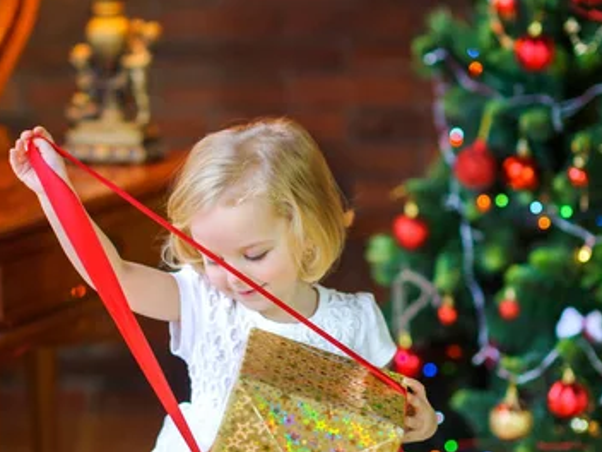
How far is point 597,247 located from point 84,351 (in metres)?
1.54

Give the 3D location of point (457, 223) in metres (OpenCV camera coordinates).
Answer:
(0.28, 0.00, 2.59)

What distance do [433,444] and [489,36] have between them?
2.64ft

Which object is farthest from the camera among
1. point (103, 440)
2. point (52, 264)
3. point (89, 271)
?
point (103, 440)

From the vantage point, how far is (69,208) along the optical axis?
1.45 metres

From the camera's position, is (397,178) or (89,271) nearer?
(89,271)

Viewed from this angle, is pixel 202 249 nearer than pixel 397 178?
Yes

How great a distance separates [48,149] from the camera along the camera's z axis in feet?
4.87

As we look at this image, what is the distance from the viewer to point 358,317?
65.8 inches

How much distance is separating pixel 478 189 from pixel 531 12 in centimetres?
32

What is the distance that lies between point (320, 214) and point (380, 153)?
6.22 feet

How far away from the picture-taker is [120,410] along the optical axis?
341 centimetres

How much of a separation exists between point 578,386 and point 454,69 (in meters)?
0.60

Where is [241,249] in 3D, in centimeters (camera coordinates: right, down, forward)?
(-6, 2, 152)

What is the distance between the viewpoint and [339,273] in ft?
11.3

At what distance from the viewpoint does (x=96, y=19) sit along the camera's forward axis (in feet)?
8.51

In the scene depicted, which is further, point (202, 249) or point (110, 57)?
point (110, 57)

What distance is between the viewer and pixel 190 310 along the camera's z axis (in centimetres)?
164

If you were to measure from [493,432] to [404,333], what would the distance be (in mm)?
237

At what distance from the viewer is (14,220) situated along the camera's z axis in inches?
83.3

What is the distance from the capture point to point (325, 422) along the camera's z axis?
137 cm

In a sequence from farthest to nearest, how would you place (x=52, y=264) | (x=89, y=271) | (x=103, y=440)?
(x=103, y=440) → (x=52, y=264) → (x=89, y=271)

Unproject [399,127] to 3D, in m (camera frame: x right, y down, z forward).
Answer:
(0.23, -0.23, 3.42)
